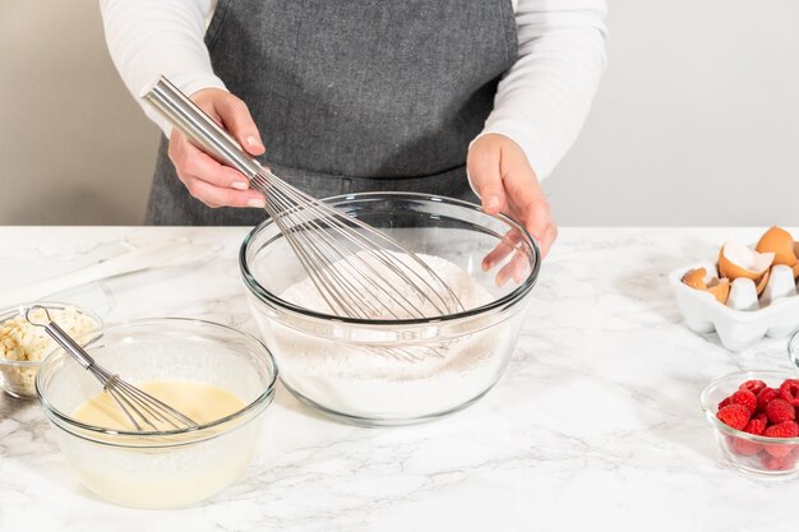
the large glass mixing bowl at 382,346 vs the brown eggshell at 737,269 farther	the brown eggshell
the small glass bowl at 161,450 vs the eggshell at 743,262 farther	the eggshell
the surface at 407,14 vs the surface at 504,408 farther	the surface at 407,14
the surface at 389,415 vs the surface at 373,107 farther	the surface at 373,107
